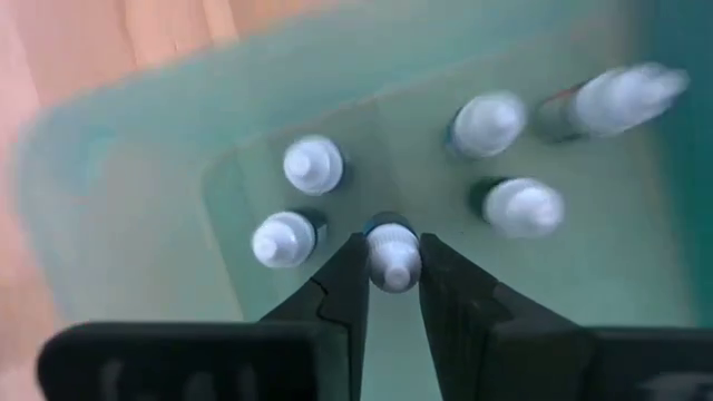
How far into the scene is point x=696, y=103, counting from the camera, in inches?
roughly 5.0 inches

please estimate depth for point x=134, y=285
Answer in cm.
roughly 15.8 centimetres

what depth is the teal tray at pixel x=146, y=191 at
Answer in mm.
roughly 154 millimetres

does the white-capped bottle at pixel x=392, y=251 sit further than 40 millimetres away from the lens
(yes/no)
yes

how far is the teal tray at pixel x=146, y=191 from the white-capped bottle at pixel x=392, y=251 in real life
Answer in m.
roughly 0.116 metres

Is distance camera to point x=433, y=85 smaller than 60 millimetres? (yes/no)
no

